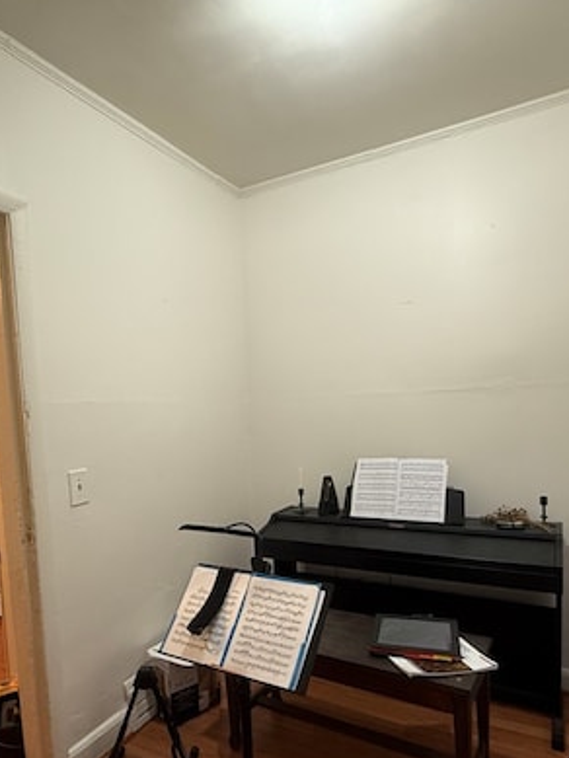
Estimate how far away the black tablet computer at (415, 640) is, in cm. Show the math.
Edge pixels: (374, 635), (458, 641)
Real size ≈ 28.7 cm
Size in pixels = sqrt((458 - 374)^2 + (641 - 635)^2) = 84 px
Focal length ≈ 500 px
Distance = focal length * real size / size in pixels = 500 * 28.7 / 84 = 170.8 cm
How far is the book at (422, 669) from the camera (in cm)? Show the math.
Edge pixels: (387, 658), (498, 667)
Real size ≈ 34.8 cm
Size in pixels = sqrt((498 - 387)^2 + (667 - 658)^2) = 111 px
Distance = focal length * real size / size in pixels = 500 * 34.8 / 111 = 156.8 cm
